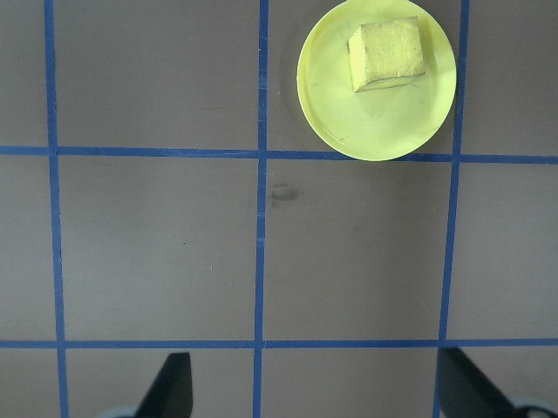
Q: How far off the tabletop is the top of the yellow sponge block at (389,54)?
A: 0.062 m.
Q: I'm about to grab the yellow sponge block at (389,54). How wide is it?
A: 0.078 m.
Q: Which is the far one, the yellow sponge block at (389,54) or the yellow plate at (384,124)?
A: The yellow plate.
